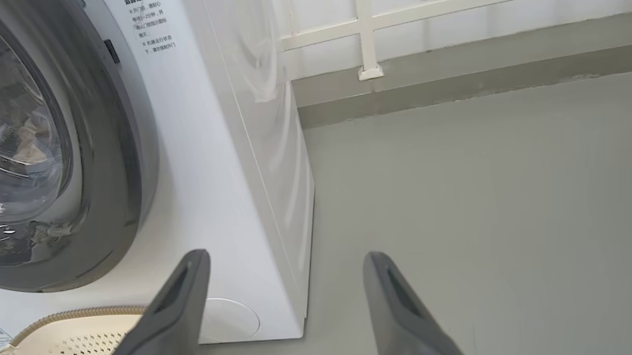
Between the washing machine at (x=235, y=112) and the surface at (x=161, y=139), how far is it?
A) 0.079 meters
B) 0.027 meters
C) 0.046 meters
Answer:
A
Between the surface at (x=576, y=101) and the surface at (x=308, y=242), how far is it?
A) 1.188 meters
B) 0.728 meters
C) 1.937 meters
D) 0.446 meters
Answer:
B
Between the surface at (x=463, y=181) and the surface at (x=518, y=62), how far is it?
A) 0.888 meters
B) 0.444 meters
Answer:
B
